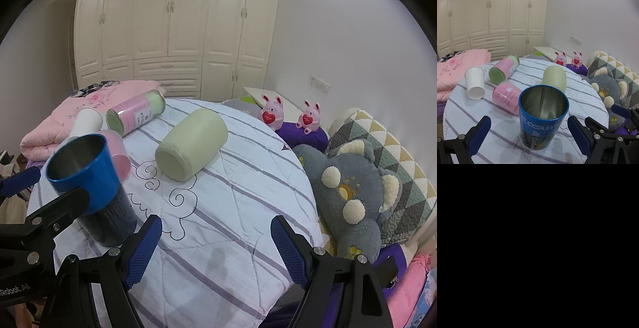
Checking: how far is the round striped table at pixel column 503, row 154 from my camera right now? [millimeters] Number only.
127
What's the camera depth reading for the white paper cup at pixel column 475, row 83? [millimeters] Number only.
213
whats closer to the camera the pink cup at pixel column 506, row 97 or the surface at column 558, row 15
pink cup at pixel column 506, row 97
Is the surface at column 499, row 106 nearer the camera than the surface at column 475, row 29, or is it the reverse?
surface at column 499, row 106
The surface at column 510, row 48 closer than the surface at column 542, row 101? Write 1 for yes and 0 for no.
0
